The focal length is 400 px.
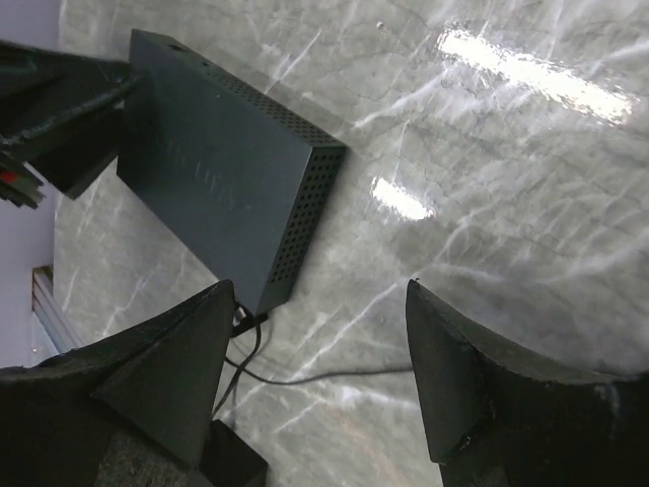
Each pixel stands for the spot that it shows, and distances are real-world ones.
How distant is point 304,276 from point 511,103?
0.430ft

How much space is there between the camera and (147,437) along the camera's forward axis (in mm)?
81

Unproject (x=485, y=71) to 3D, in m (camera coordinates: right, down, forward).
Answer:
(0.056, -0.062, 0.144)

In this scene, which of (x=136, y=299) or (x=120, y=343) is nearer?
(x=120, y=343)

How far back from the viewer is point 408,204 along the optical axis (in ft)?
0.570

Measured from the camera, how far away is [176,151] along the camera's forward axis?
229 mm

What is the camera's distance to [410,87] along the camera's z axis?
0.535 ft

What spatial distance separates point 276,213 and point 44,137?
125 millimetres

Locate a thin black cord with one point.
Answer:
[335,373]

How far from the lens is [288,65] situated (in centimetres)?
20.0

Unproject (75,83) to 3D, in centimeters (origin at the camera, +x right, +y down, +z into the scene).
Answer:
(-13.7, -8.4, 21.1)

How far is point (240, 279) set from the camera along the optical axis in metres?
0.215

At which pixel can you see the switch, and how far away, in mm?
[213, 171], 212 mm

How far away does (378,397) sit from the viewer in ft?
0.671

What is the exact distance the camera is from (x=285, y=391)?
251 mm

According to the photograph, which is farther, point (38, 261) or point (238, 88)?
point (38, 261)

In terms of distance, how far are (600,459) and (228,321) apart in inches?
4.55

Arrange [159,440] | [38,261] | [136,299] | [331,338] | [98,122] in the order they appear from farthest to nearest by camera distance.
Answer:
[38,261], [136,299], [98,122], [331,338], [159,440]

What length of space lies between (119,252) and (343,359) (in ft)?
0.831
